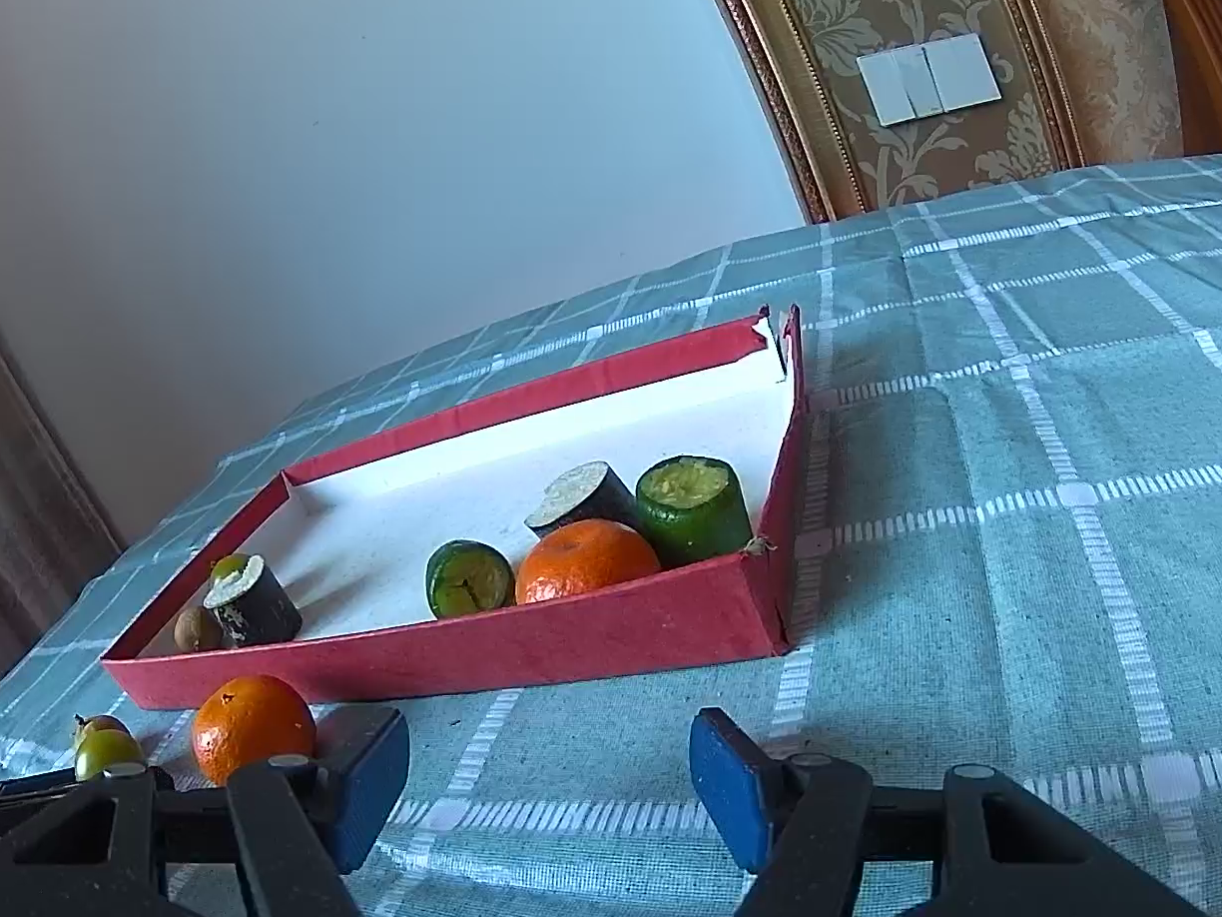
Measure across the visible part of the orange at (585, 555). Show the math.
Actual size ≈ 3.9 cm
Endpoints: (517, 573), (644, 540)
Size in the image = √((644 − 517)² + (573 − 540)²) = 131 px
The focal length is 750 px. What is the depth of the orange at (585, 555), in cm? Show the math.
Depth = focal length × actual size / size in the image = 750 × 3.9 / 131 = 22.3 cm
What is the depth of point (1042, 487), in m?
0.193
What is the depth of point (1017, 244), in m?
0.369
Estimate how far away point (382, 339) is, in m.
0.977
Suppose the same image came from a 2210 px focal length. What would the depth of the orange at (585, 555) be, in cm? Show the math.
Depth = focal length × actual size / size in the image = 2210 × 3.9 / 131 = 65.8 cm
